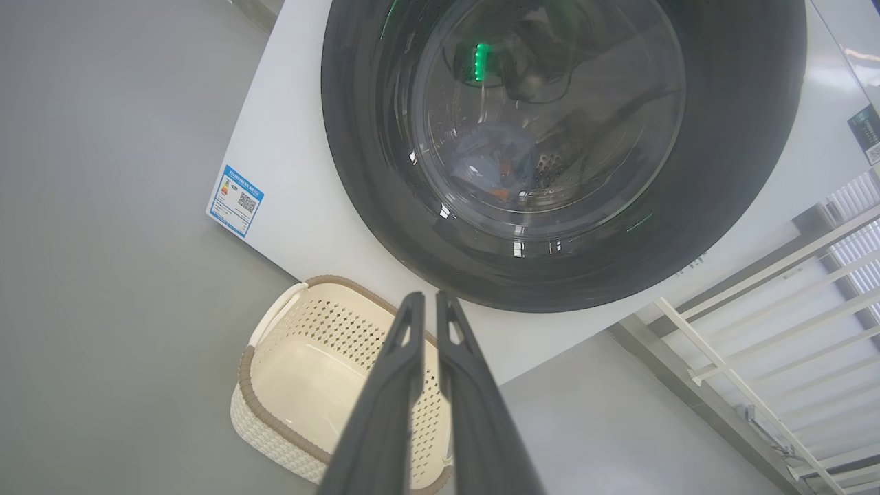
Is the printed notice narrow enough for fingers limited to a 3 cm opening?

No

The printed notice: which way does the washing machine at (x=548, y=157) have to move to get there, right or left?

left

